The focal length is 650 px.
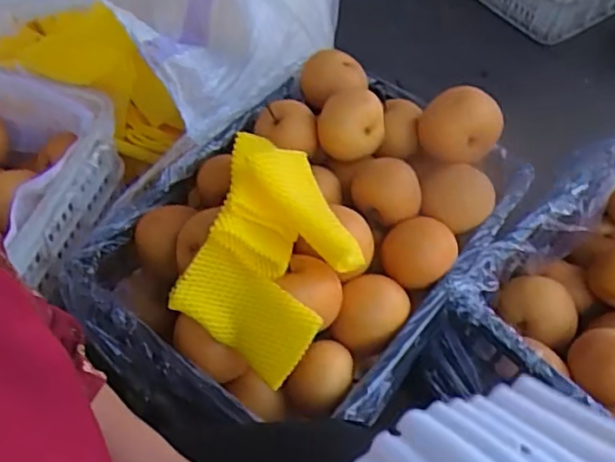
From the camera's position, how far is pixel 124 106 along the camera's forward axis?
84.3 centimetres

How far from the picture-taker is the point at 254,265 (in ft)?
2.00

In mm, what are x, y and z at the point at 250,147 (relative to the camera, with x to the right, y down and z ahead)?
(-59, -86, 664)

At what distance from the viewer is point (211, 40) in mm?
809

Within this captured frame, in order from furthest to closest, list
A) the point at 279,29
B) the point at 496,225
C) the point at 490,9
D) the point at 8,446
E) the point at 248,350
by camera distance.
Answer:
the point at 490,9, the point at 279,29, the point at 496,225, the point at 248,350, the point at 8,446

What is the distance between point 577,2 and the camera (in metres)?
1.30

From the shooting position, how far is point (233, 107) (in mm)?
784

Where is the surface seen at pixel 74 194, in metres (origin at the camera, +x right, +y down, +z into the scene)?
(-0.274, -0.043, 0.758)

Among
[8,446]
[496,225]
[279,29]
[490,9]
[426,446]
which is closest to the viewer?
[8,446]

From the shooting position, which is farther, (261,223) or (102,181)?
(102,181)

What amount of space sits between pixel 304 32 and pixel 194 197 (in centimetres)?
27.7

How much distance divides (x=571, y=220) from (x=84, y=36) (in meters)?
0.61

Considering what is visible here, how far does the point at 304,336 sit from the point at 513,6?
104.5cm

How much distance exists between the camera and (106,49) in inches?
29.07

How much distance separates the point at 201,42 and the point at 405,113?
268 millimetres

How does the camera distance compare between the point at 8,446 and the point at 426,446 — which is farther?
the point at 426,446

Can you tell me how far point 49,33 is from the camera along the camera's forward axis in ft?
2.43

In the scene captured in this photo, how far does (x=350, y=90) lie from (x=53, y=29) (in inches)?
13.72

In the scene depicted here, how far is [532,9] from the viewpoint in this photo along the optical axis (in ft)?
4.38

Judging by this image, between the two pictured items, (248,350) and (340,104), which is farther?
(340,104)

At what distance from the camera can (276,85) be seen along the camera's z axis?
2.670ft

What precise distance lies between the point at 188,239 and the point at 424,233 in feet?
0.82

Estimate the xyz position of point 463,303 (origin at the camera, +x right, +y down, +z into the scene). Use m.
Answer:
(0.166, 0.077, 0.687)
